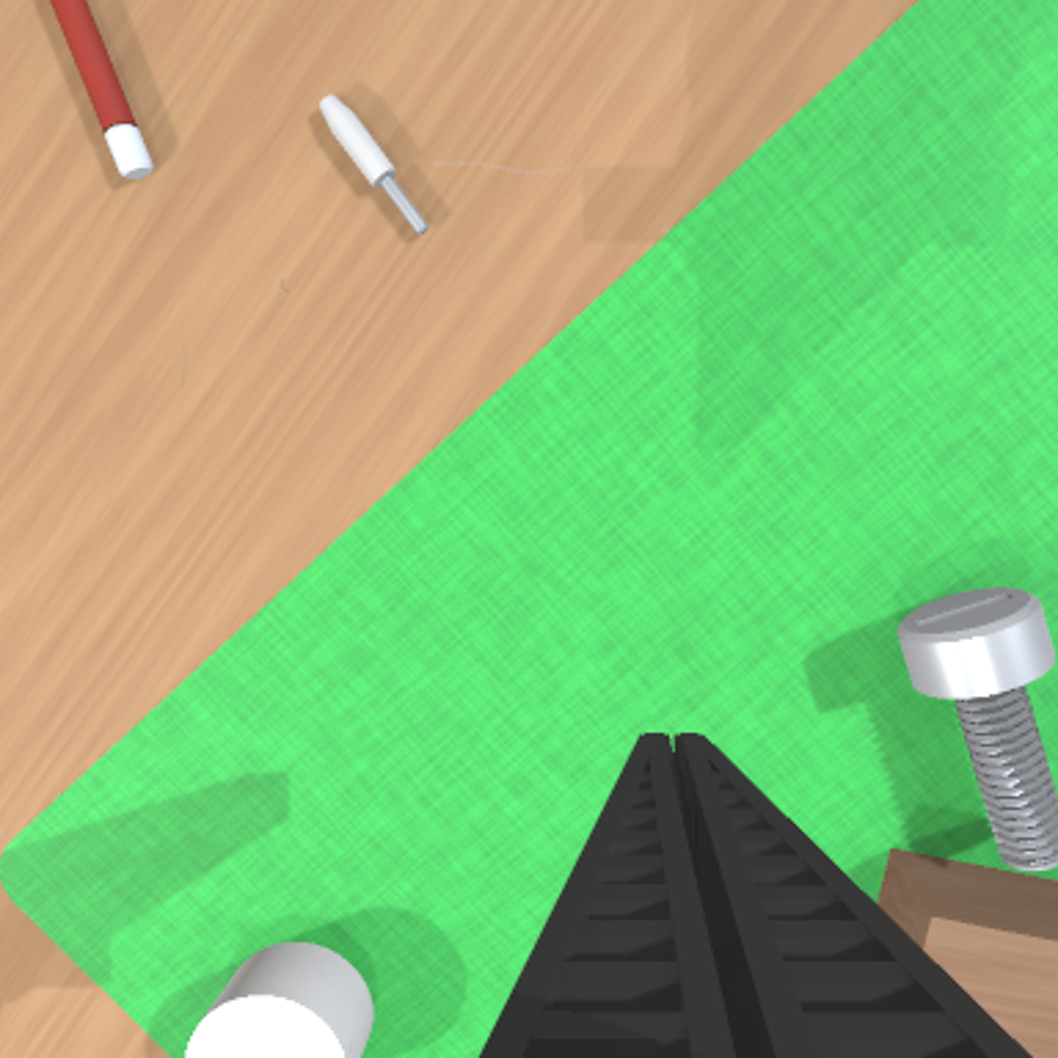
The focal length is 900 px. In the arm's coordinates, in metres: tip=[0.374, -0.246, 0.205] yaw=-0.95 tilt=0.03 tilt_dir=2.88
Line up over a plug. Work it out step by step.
Plug: at (367, 158)
Spot straight below the gripper: (654, 613)
Error right in the picture ≈ -0.081 m
Error up in the picture ≈ 0.129 m
Picture right, in the arm's axes = (cos(yaw), sin(yaw)) = (cos(-0.95), sin(-0.95)) = (0.582, -0.813)
Picture up, in the arm's axes = (-sin(yaw), cos(yaw)) = (0.813, 0.582)
Move = error right × picture right + error up × picture up = -0.081 × (0.582, -0.813) + 0.129 × (0.813, 0.582) = (0.058, 0.141) m
New position = tip + move = (0.374, -0.246) + (0.058, 0.141) = (0.432, -0.105) m
Length of the move = √(0.058² + 0.141²) = 0.152 m
Lined up before moving (within 0.02 m)? 0.152 ≥ 0.02, so no
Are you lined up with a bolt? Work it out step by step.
Bolt: at (998, 728)
Spot straight below the gripper: (654, 613)
Error right in the picture ≈ 0.093 m
Error up in the picture ≈ -0.025 m
Picture right, in the arm's axes = (cos(yaw), sin(yaw)) = (cos(-0.95), sin(-0.95)) = (0.582, -0.813)
Picture up, in the arm's axes = (-sin(yaw), cos(yaw)) = (0.813, 0.582)
Move = error right × picture right + error up × picture up = 0.093 × (0.582, -0.813) + (-0.025) × (0.813, 0.582) = (0.034, -0.090) m
New position = tip + move = (0.374, -0.246) + (0.034, -0.090) = (0.408, -0.336) m
Length of the move = √(0.034² + (-0.090)²) = 0.096 m
Lined up (within 0.02 m)? 0.096 ≥ 0.02, so no
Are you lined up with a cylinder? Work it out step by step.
Cylinder: at (287, 1007)
Spot straight below the gripper: (654, 613)
Error right in the picture ≈ -0.105 m
Error up in the picture ≈ -0.111 m
Picture right, in the arm's axes = (cos(yaw), sin(yaw)) = (cos(-0.95), sin(-0.95)) = (0.582, -0.813)
Picture up, in the arm's axes = (-sin(yaw), cos(yaw)) = (0.813, 0.582)
Move = error right × picture right + error up × picture up = -0.105 × (0.582, -0.813) + (-0.111) × (0.813, 0.582) = (-0.151, 0.021) m
New position = tip + move = (0.374, -0.246) + (-0.151, 0.021) = (0.223, -0.225) m
Length of the move = √((-0.151)² + 0.021²) = 0.152 m
Lined up (within 0.02 m)? 0.152 ≥ 0.02, so no
